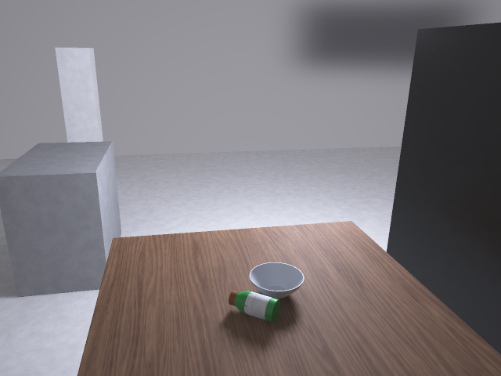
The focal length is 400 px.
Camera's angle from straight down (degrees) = 71
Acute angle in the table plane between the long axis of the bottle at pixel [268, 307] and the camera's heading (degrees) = 64
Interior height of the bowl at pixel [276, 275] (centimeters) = 4.2
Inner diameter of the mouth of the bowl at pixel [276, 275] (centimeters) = 11.9
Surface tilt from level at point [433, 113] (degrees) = 90
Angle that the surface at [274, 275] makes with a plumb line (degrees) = 43
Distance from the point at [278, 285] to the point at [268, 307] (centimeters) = 14.5
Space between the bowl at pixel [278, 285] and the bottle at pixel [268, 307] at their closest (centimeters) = 1.4
